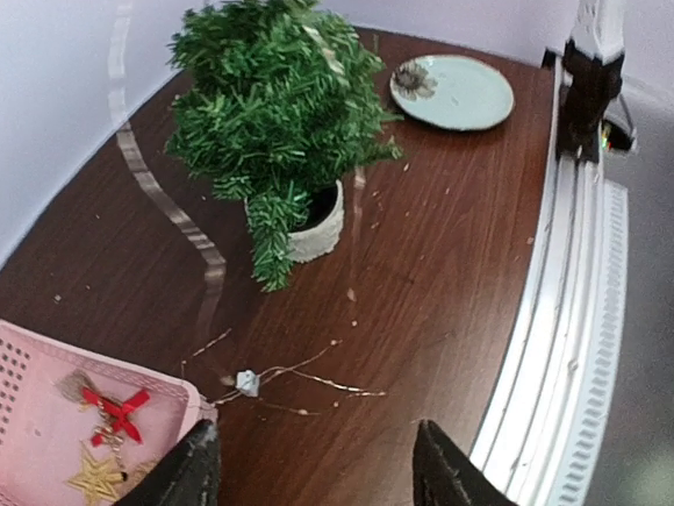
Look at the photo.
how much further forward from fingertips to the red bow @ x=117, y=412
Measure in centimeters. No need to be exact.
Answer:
18
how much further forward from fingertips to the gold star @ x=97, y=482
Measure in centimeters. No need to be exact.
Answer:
12
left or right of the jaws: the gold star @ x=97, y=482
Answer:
left
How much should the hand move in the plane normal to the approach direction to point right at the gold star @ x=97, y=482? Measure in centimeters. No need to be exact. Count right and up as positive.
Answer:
(-23, -28)
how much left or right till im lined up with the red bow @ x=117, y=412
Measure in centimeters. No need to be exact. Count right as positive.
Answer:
-21
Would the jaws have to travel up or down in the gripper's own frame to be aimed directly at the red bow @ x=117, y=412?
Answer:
down
